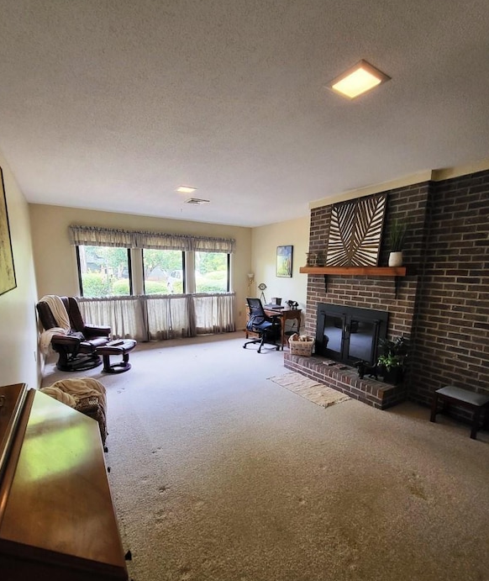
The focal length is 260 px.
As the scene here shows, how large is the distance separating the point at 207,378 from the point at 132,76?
3.17 metres

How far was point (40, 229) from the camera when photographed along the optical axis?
13.9 feet

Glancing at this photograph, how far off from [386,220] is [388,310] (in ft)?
3.43

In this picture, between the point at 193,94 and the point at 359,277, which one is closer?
the point at 193,94

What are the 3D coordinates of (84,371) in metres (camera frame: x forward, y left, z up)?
(3.78, 2.29, -1.14)

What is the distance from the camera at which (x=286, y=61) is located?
120 centimetres

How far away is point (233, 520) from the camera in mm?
1555

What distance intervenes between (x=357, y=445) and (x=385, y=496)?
0.49 metres

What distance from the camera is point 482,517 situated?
5.27 ft

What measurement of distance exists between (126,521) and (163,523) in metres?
0.21

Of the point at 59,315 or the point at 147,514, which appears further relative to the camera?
the point at 59,315

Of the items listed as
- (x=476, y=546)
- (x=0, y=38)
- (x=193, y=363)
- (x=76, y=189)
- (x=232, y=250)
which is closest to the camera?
(x=0, y=38)

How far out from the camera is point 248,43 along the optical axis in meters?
1.09

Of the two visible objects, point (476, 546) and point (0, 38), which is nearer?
point (0, 38)

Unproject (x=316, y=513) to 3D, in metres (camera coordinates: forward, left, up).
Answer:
(1.61, -0.43, -1.33)

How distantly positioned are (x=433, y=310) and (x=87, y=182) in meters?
4.16

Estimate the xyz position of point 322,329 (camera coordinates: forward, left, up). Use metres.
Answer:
(3.88, -1.14, -0.56)

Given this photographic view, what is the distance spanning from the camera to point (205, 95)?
1.45 m

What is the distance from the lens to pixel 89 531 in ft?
2.25

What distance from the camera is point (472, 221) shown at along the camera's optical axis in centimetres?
250

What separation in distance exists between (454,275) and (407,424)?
5.03ft

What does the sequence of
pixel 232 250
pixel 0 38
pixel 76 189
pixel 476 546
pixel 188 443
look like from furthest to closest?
pixel 232 250 → pixel 76 189 → pixel 188 443 → pixel 476 546 → pixel 0 38

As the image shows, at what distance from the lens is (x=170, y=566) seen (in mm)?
1320
